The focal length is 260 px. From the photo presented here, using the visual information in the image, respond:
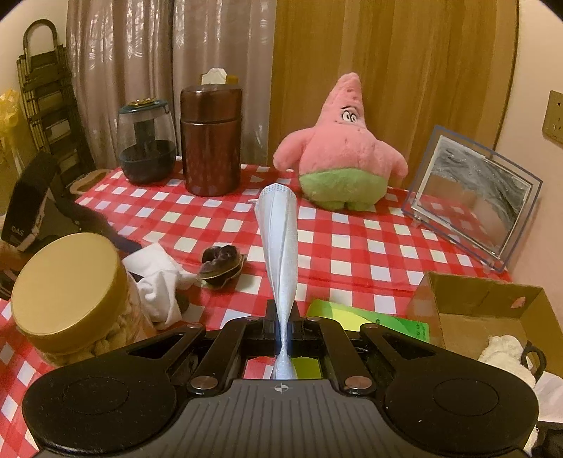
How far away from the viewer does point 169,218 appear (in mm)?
407

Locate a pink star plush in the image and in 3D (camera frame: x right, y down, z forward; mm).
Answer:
(340, 154), at (90, -135, 380)

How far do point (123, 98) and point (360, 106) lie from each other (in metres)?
1.700

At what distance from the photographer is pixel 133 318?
153 mm

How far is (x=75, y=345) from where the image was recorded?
10.6 cm

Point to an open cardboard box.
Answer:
(486,295)

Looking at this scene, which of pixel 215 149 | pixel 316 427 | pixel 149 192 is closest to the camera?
pixel 316 427

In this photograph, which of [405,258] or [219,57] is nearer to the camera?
[405,258]

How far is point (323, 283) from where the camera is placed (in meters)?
0.319

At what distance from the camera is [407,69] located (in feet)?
1.260

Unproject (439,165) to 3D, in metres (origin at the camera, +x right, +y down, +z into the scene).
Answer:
(0.275, -0.136, 0.385)

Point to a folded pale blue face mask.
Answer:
[278,240]

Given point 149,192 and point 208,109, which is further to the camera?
point 149,192

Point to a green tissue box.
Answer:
(369, 317)

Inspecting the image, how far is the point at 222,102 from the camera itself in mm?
376

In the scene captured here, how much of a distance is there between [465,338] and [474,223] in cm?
21.3

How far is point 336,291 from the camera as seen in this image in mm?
310

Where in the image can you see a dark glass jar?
(146, 141)

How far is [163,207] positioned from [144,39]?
1459mm

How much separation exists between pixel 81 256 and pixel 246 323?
13.1 centimetres

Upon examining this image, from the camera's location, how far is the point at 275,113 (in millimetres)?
499

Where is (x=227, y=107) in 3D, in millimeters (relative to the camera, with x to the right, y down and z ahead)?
(-88, -222, 385)
